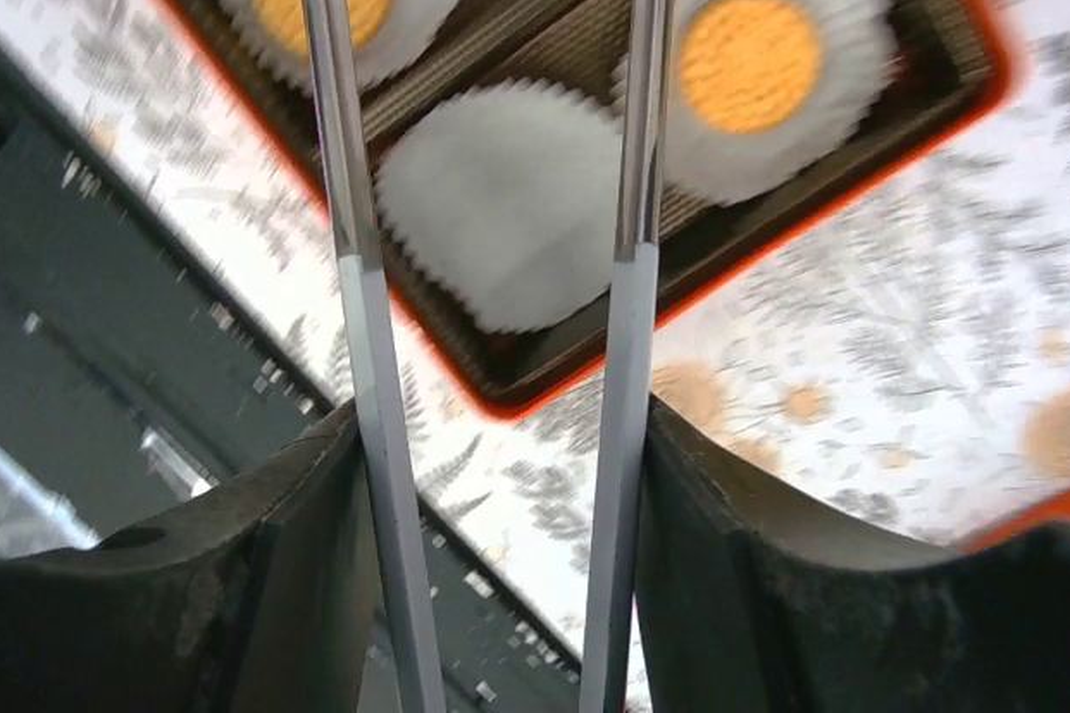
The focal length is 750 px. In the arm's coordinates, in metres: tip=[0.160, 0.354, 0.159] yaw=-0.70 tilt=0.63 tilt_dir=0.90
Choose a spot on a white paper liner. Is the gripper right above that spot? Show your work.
White paper liner: pixel (498, 174)
Spot straight below the gripper: (514, 266)
Gap right in the picture ≈ -0.006 m
Gap up in the picture ≈ 0.035 m
Picture right, in the arm's axes = (cos(yaw), sin(yaw)) = (cos(-0.70), sin(-0.70)) = (0.765, -0.644)
Picture up, in the arm's axes = (-sin(yaw), cos(yaw)) = (0.644, 0.765)
Move = gap right * picture right + gap up * picture up = -0.006 * (0.765, -0.644) + 0.035 * (0.644, 0.765) = (0.018, 0.031) m
New position = tip + move = (0.160, 0.354) + (0.018, 0.031) = (0.178, 0.385) m
Length of the move = sqrt(0.018^2 + 0.031^2) = 0.036 m
Lined up (within 0.02 m)? 0.036 >= 0.02, so no
